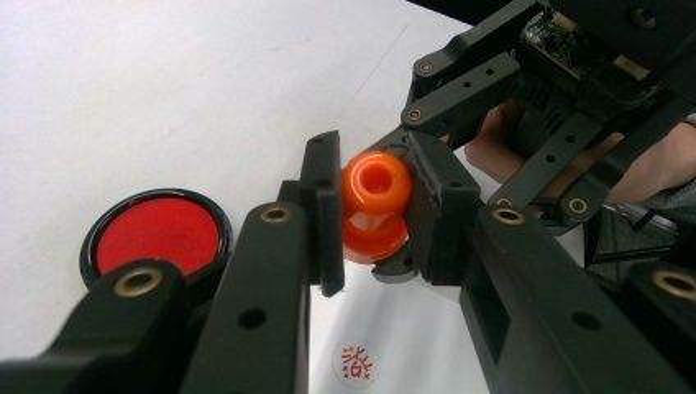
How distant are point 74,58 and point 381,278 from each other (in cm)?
28.3

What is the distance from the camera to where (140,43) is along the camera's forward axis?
0.284 m

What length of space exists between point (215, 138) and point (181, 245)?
3.51 inches

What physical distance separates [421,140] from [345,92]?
0.205 m

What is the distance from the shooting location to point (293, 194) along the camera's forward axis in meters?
0.095

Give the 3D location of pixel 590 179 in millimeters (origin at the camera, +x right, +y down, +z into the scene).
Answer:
(77, -6, 112)

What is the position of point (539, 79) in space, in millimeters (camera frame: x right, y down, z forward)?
(71, -44, 132)

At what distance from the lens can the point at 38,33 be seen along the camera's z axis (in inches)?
10.44

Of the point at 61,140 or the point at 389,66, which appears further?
the point at 389,66

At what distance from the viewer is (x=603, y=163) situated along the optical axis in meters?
0.111

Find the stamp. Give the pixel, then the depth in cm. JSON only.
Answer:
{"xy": [376, 204], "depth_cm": 10.1}

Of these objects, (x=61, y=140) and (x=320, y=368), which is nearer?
(x=320, y=368)

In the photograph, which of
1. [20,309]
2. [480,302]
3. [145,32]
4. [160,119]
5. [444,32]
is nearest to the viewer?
[480,302]

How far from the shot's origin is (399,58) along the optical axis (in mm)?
348

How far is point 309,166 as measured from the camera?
9.5cm

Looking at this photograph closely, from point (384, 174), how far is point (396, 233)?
21 mm

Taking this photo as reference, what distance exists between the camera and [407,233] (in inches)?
4.35

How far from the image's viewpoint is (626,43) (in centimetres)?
10.5
